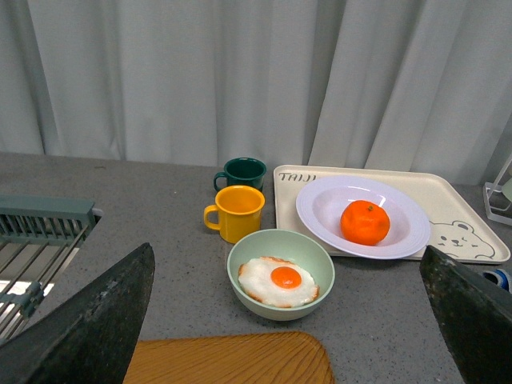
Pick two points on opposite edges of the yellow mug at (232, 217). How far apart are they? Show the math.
Real size ≈ 9.3 cm
Edge pixels: (220, 234), (254, 188)
Size in pixels = √((254 - 220)² + (234 - 188)²) = 57 px
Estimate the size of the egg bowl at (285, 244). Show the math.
Real size ≈ 13.3 cm
Edge pixels: (228, 274), (334, 274)
Size in pixels = 334 - 228 = 106 px
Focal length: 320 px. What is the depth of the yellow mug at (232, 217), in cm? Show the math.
Depth = focal length · real size / size in pixels = 320 · 9.3 / 57 = 52.2 cm
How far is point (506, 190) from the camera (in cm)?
61.6
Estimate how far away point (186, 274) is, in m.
0.456
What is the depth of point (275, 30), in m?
0.563
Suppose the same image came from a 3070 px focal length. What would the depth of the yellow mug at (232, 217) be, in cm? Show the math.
Depth = focal length · real size / size in pixels = 3070 · 9.3 / 57 = 500.9 cm
